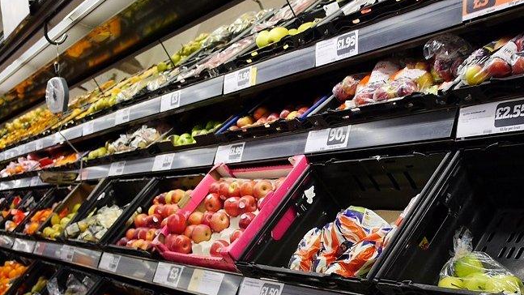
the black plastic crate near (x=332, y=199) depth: 1.76 metres
